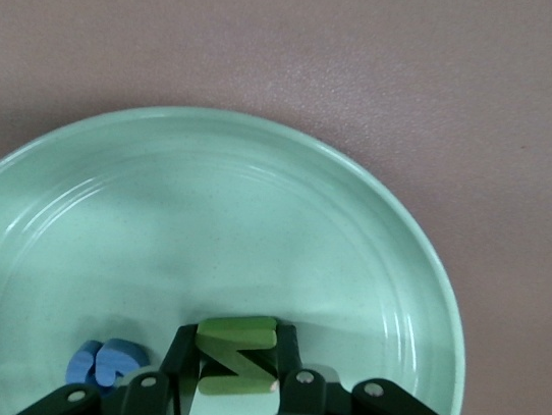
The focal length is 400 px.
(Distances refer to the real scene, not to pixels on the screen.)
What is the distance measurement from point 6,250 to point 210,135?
0.086 meters

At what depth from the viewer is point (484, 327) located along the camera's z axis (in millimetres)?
170

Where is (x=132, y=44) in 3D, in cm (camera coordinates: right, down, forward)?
(-5.1, -5.9, 13.9)

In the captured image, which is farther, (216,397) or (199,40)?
(216,397)

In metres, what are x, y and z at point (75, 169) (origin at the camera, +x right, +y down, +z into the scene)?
(-0.069, -0.013, 0.133)

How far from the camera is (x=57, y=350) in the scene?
6.08 inches

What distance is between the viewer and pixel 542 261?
0.166m

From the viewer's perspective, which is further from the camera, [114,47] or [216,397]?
[216,397]

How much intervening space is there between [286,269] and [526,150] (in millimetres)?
105

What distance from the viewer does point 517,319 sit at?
0.171 m

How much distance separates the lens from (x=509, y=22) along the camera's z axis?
0.146 meters

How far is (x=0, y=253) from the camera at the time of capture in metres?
0.138

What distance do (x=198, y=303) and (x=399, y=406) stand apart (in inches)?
3.28

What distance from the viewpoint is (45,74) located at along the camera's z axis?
0.453 ft

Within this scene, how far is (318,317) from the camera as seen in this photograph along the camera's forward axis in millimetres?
160

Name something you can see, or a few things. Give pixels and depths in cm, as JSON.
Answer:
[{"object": "blue letter", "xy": [102, 362], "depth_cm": 15.0}]

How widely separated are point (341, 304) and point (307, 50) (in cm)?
9.8
